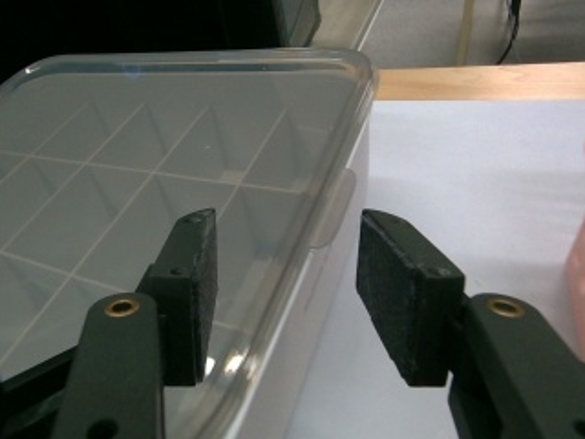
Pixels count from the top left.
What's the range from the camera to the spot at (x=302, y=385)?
19.6 cm.

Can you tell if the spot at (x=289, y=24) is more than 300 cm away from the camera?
No.

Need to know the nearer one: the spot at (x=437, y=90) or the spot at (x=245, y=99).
The spot at (x=245, y=99).

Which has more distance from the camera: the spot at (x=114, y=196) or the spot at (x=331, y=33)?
The spot at (x=331, y=33).

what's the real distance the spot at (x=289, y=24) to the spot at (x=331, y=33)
49.5 cm.

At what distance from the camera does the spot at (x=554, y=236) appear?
23.2 cm.

